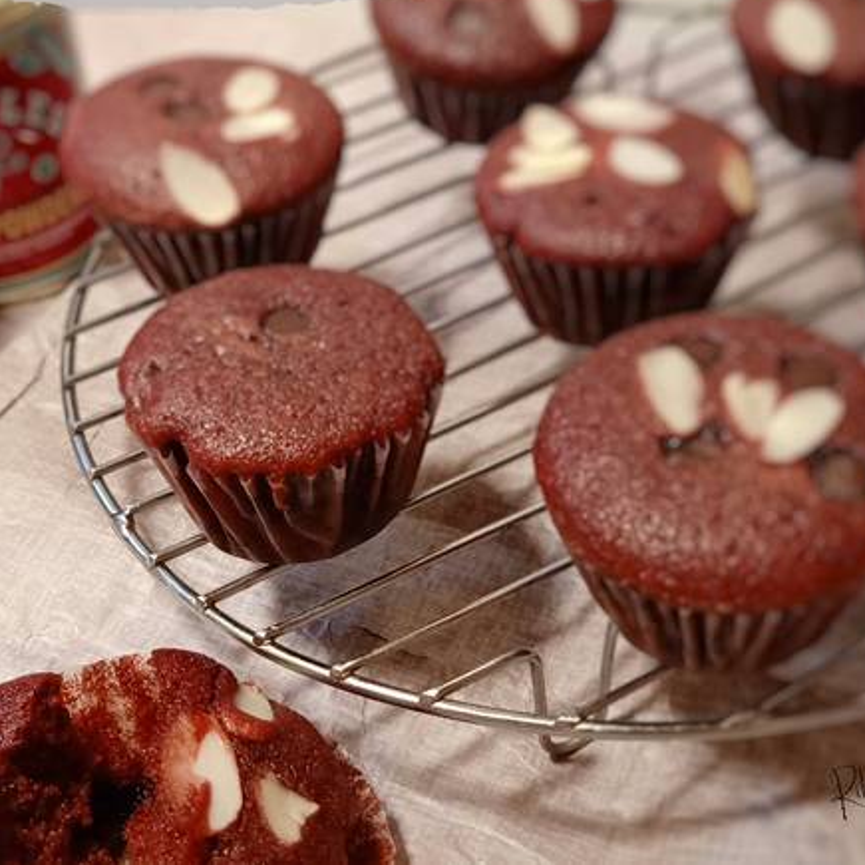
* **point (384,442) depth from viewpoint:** 41 cm
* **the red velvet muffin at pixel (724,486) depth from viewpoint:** 39 cm
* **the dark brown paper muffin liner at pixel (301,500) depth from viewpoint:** 41 cm
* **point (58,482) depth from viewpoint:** 46 cm
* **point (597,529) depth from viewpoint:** 39 cm
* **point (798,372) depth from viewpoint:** 41 cm
